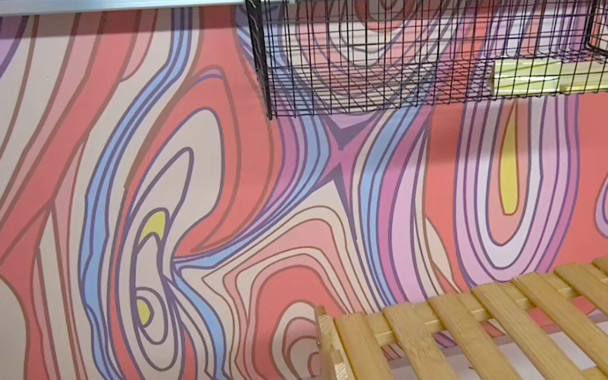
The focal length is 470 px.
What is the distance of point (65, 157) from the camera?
0.512m

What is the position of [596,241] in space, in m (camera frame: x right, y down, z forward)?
(0.441, 0.073, 0.655)

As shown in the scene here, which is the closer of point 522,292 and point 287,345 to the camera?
point 522,292

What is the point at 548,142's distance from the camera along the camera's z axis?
0.594 meters

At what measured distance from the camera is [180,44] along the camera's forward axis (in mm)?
496

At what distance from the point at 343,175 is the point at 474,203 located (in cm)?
18.6

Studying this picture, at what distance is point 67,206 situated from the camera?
0.527 meters

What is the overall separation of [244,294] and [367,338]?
13.99 inches

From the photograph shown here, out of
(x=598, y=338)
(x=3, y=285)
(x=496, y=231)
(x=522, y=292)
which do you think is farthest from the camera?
(x=496, y=231)

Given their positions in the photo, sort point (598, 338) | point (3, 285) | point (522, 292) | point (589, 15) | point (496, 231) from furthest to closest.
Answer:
point (496, 231)
point (3, 285)
point (589, 15)
point (522, 292)
point (598, 338)

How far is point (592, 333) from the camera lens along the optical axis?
9.43 inches

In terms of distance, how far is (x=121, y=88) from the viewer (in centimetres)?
50.0

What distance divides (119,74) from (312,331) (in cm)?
36.3

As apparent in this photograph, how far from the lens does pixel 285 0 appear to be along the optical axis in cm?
47.7

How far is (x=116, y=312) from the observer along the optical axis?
1.875ft

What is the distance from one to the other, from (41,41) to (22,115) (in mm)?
68

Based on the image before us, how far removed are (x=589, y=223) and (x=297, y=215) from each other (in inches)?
16.90

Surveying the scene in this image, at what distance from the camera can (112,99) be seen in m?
0.502

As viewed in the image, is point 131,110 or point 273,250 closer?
point 131,110

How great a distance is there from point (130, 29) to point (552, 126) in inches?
19.49

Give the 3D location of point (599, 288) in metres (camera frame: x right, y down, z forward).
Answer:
(0.188, 0.058, 0.274)

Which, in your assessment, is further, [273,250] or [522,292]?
[273,250]

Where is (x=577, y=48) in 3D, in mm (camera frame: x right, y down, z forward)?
(323, -154, 541)
